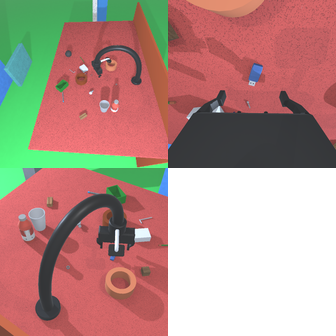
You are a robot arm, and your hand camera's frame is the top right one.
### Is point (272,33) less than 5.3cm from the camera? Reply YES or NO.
NO

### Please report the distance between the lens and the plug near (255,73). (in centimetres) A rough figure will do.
14

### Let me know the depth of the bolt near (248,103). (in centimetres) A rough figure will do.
19

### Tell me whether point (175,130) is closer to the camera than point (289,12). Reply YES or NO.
NO

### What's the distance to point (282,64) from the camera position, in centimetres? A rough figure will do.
14

